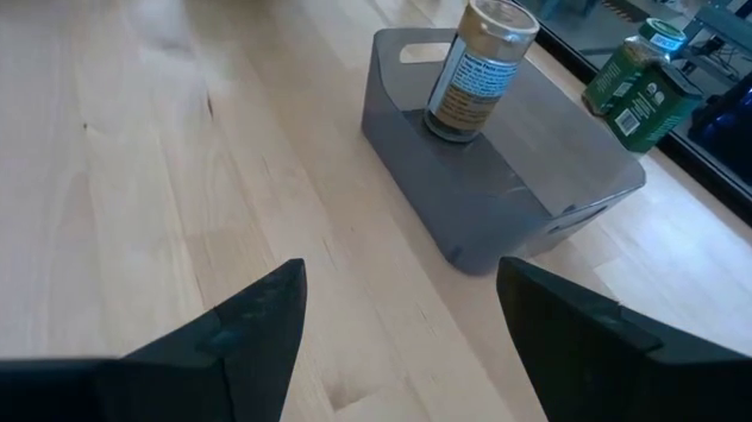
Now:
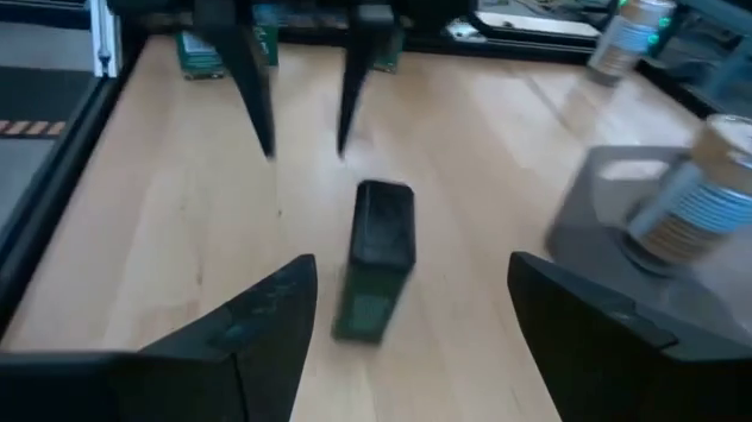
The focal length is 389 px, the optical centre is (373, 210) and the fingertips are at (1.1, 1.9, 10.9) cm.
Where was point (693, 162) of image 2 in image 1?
[460, 37]
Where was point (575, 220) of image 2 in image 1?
[378, 105]
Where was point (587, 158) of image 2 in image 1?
[376, 42]
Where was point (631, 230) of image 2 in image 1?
[431, 108]
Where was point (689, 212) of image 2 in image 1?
[465, 82]
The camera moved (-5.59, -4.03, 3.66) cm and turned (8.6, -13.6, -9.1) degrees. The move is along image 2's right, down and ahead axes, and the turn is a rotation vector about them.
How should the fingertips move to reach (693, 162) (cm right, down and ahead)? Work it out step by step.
In image 1: (460, 37)
Lens distortion: small
Without the rotation = (460, 37) rotated by (-8.6, 13.6, 9.1) degrees = (580, 114)
Shift in x = 580 - 693 = -113 px
Pixels from centre = 580 - 373 = 207 px
Depth = (focal length * move right - pixels from centre * move ahead) / shift = (389 * (-5.59) - 207 * 3.66) / (-113) = (-2174.51 - 757.62) / (-113) = -2932.13 / (-113) = 25.9 cm
Right of the camera: about 21.6 cm
Down from the camera: about -3.3 cm
From the fingertips = (right, down, depth) - fingertips = (21.6, -3.3, 25.9) - (1.1, 1.9, 10.9) = (20.5, -5.2, 15.0) cm
Between the fingers? no
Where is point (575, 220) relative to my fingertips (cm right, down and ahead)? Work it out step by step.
In image 1: (378, 105)
Lens distortion: small
Without the rotation = (378, 105) rotated by (-8.6, 13.6, 9.1) degrees = (483, 173)
Shift in x = 483 - 575 = -92 px
Pixels from centre = 483 - 373 = 110 px
Depth = (focal length * move right - pixels from centre * move ahead) / shift = (389 * (-5.59) - 110 * 3.66) / (-92) = (-2174.51 - 402.6) / (-92) = -2577.11 / (-92) = 28.0 cm
Right of the camera = (x - centre x) * depth / focal length = (575 - 373) * 28.0 / 389 = 14.5 cm
Down from the camera = (y - centre y) * depth / focal length = (220 - 210) * 28.0 / 389 = 0.7 cm
From the fingertips = (right, down, depth) - fingertips = (14.5, 0.7, 28.0) - (1.1, 1.9, 10.9) = (13.4, -1.2, 17.1) cm
Between the fingers? no
